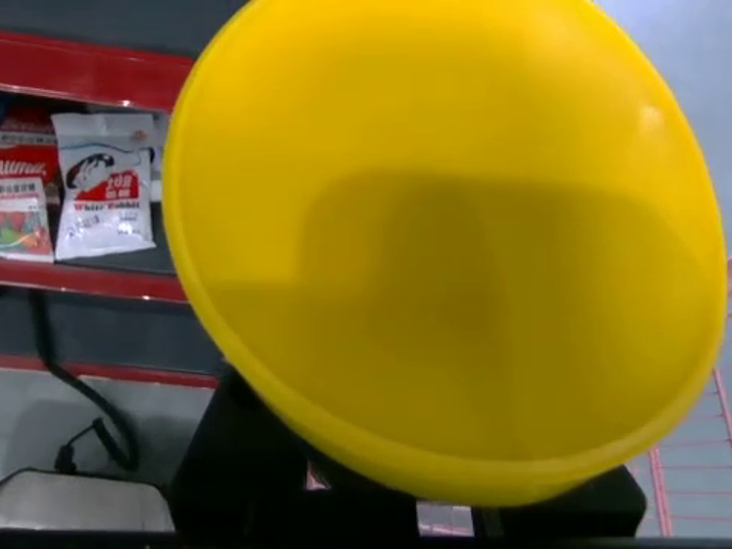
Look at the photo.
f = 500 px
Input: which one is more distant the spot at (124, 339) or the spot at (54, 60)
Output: the spot at (124, 339)
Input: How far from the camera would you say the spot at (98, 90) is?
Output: approx. 347 millimetres
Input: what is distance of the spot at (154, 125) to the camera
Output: approx. 742 millimetres
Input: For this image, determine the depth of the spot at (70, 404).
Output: approx. 1085 millimetres
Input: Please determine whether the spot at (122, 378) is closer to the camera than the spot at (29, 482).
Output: no
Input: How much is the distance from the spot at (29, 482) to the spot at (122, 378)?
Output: approx. 276 millimetres
